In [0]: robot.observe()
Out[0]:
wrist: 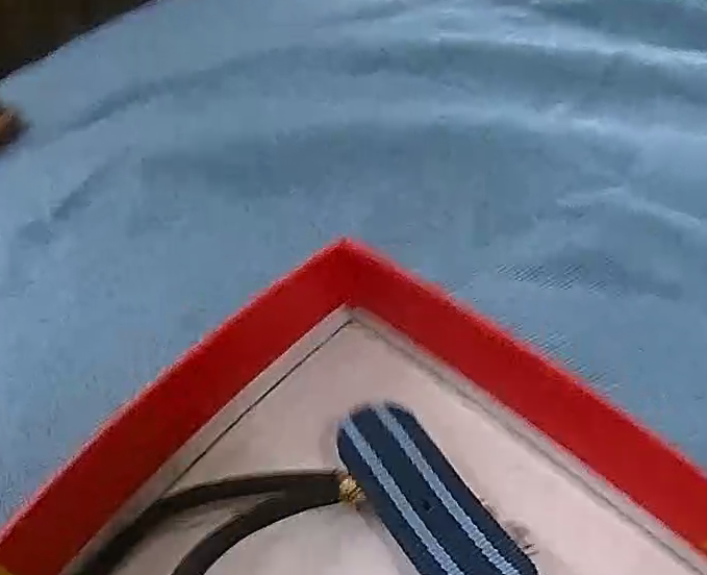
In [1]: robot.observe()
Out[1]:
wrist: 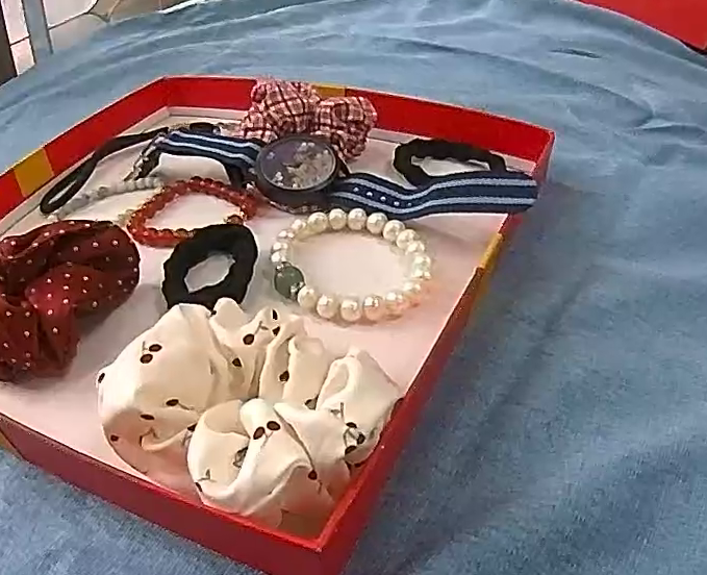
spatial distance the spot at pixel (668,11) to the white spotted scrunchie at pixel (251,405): 58.6 cm
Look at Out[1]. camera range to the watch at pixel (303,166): 29.4 cm
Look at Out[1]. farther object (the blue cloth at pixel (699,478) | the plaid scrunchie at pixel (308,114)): The plaid scrunchie
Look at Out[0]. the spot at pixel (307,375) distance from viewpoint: 15.7 cm
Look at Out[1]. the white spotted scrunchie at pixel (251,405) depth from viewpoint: 16.6 cm
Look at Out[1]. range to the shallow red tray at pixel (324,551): 14.3 cm
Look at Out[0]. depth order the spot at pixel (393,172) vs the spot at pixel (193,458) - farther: The spot at pixel (393,172)
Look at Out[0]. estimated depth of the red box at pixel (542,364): 13.1 cm
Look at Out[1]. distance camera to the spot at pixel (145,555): 17.1 cm
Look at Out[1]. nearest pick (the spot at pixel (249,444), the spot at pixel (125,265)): The spot at pixel (249,444)
